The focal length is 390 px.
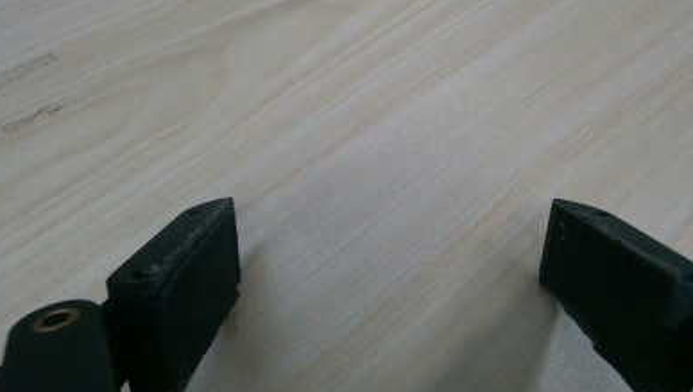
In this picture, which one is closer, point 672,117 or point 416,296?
point 416,296

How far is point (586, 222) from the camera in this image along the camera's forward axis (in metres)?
0.076

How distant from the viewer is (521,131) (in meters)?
0.126

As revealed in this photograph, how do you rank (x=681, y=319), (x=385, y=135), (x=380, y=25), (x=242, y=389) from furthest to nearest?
(x=380, y=25), (x=385, y=135), (x=242, y=389), (x=681, y=319)

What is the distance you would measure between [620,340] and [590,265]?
0.014m

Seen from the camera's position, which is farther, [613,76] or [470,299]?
[613,76]

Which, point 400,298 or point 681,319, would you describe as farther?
point 400,298

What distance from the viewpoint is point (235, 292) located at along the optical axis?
0.099 meters

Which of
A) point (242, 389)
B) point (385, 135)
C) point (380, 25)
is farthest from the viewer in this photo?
point (380, 25)

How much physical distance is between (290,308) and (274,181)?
0.127ft

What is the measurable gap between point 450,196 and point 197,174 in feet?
0.253

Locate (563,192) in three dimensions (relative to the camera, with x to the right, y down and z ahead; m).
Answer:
(0.065, -0.001, 0.115)

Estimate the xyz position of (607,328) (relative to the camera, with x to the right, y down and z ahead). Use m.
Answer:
(0.050, 0.025, 0.072)

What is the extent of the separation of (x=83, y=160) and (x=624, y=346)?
149 mm

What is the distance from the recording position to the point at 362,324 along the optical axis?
99mm

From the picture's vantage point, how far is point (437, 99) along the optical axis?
0.133m

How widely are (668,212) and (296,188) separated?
0.110m

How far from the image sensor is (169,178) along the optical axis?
4.75 inches

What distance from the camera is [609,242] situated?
0.070 m

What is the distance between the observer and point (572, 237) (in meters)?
0.080

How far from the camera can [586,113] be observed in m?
0.128

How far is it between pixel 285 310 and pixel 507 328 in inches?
2.24

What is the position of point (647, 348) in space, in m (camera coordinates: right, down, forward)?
(0.051, 0.026, 0.063)
